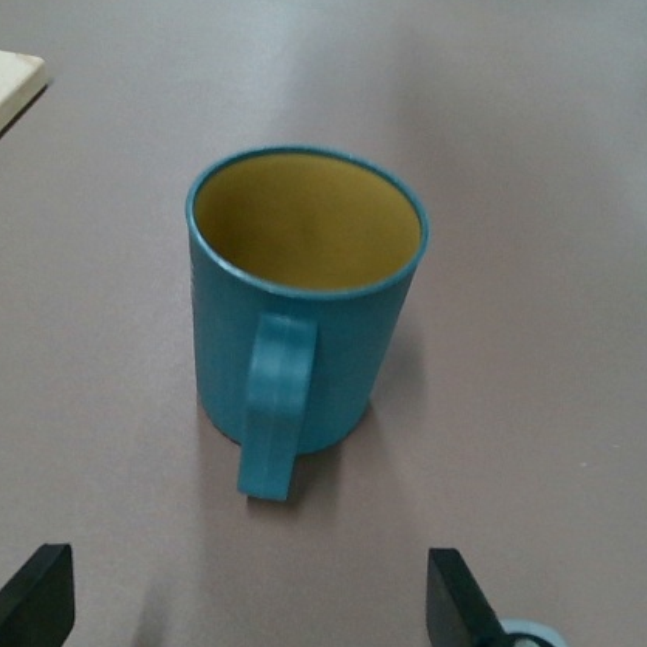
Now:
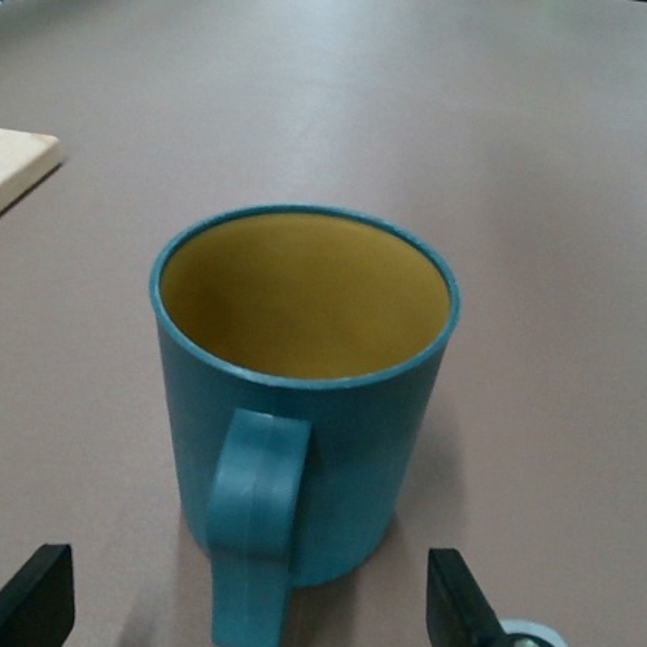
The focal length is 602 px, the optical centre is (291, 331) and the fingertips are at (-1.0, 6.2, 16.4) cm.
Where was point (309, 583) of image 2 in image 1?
[305, 451]
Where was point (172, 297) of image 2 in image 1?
[204, 224]
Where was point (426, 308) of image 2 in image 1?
[401, 234]
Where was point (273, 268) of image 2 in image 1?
[277, 199]
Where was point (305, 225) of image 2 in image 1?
[305, 163]
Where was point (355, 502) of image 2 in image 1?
[344, 387]
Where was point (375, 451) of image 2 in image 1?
[361, 347]
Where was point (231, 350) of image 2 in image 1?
[252, 266]
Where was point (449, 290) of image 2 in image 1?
[420, 221]
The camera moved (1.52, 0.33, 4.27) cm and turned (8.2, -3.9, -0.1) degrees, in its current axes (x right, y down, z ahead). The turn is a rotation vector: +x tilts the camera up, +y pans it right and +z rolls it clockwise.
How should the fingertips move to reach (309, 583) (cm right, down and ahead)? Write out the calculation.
In image 1: (305, 451)
Lens distortion: small
Without the rotation = (305, 451) rotated by (-8.2, 3.9, 0.1) degrees = (347, 545)
Disparity in x = 347 - 309 = 38 px
Pixels from centre = 347 - 291 = 56 px
Depth = (focal length * move right - pixels from centre * move ahead) / disparity = (602 * 1.52 - 56 * 4.27) / 38 = (915.04 - 239.12) / 38 = 675.92 / 38 = 17.8 cm
Right of the camera = (x - centre x) * depth / focal length = (309 - 291) * 17.8 / 602 = 0.5 cm
Down from the camera = (y - centre y) * depth / focal length = (583 - 331) * 17.8 / 602 = 7.5 cm
Offset = (right, down, depth) - fingertips = (0.5, 7.5, 17.8) - (-1.0, 6.2, 16.4) = (1.5, 1.3, 1.4) cm
Would the fingertips close on that exact spot? maybe
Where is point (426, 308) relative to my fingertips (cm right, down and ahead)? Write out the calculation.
In image 1: (401, 234)
Lens distortion: small
Without the rotation = (401, 234) rotated by (-8.2, 3.9, 0.1) degrees = (442, 320)
Disparity in x = 442 - 426 = 16 px
Pixels from centre = 442 - 291 = 151 px
Depth = (focal length * move right - pixels from centre * move ahead) / disparity = (602 * 1.52 - 151 * 4.27) / 16 = (915.04 - 644.77) / 16 = 270.27 / 16 = 16.9 cm
Right of the camera = (x - centre x) * depth / focal length = (426 - 291) * 16.9 / 602 = 3.8 cm
Down from the camera = (y - centre y) * depth / focal length = (308 - 331) * 16.9 / 602 = -0.6 cm
Offset = (right, down, depth) - fingertips = (3.8, -0.6, 16.9) - (-1.0, 6.2, 16.4) = (4.8, -6.8, 0.5) cm
Would the fingertips close on that exact spot? no
